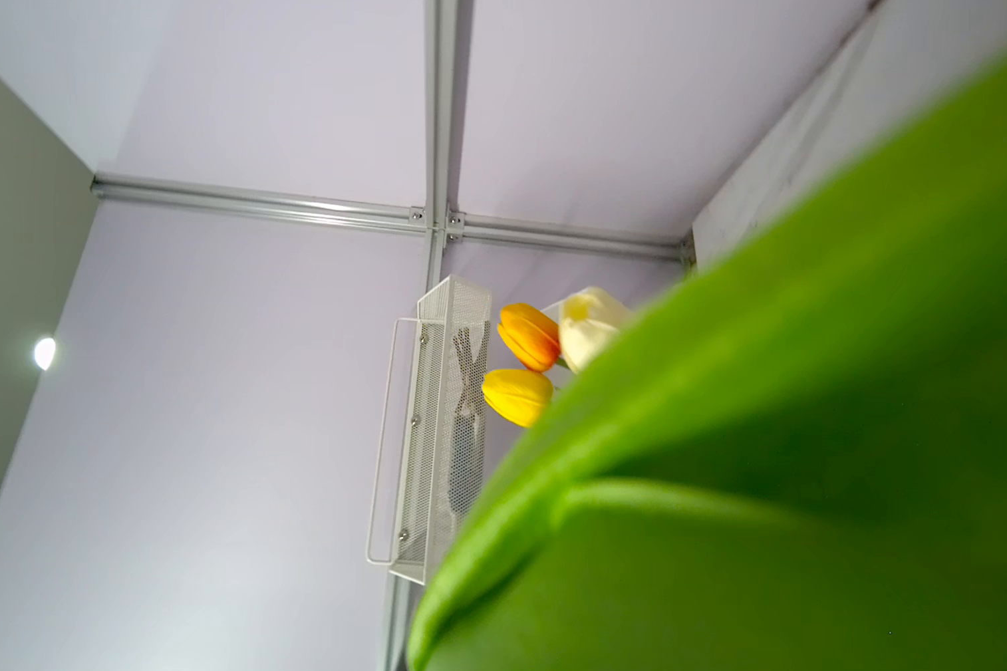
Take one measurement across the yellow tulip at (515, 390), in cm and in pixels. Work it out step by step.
True size ≈ 3.1 cm
Opposite edges: (500, 414), (529, 370)
Size in pixels = sqrt((529 - 500)^2 + (414 - 370)^2) = 53 px
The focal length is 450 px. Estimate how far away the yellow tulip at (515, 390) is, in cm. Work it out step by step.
Distance = focal length * true size / size in pixels = 450 * 3.1 / 53 = 26.3 cm
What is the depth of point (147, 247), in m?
0.707
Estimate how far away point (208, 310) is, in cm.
68.3
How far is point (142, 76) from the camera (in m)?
0.539
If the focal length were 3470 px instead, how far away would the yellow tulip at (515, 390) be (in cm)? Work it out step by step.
Distance = focal length * true size / size in pixels = 3470 * 3.1 / 53 = 203.0 cm
